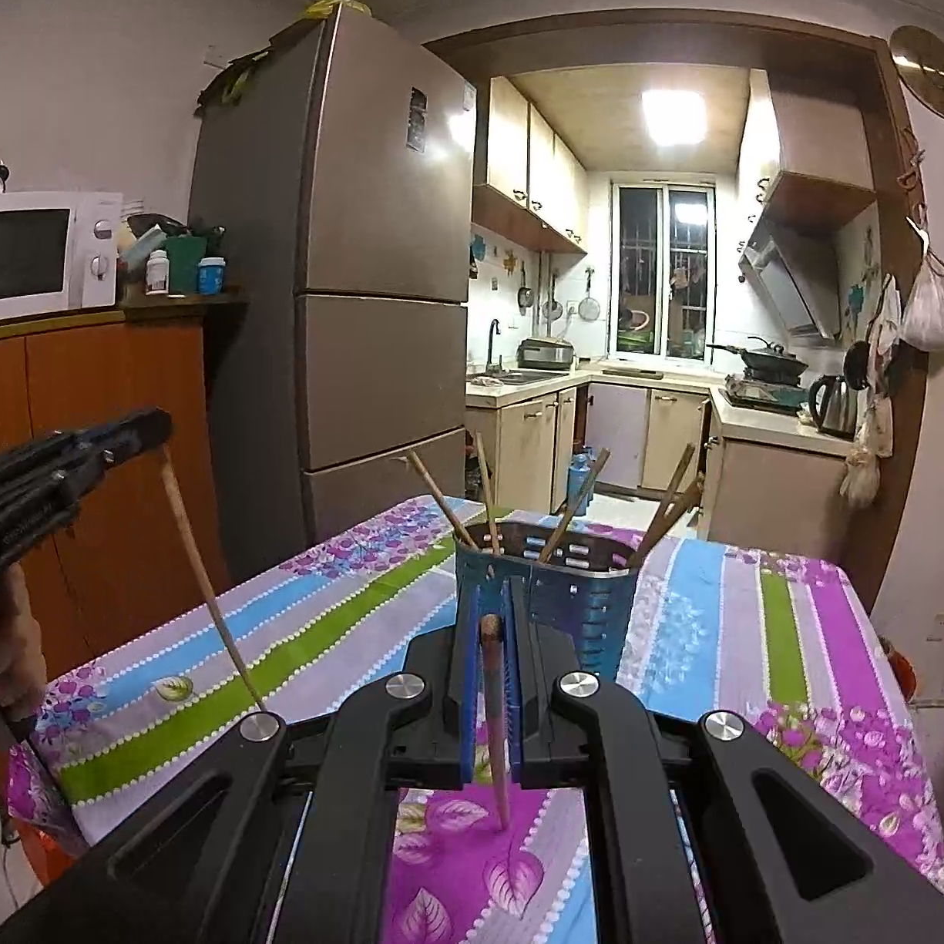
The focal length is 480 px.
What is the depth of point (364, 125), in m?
0.781
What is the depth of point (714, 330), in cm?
302.5
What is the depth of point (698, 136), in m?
2.091
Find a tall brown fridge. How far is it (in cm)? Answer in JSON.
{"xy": [337, 169], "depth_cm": 76.5}
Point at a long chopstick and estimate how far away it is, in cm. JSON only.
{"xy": [461, 532], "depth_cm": 38.3}
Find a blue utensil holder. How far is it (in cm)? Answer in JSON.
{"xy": [581, 590], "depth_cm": 33.1}
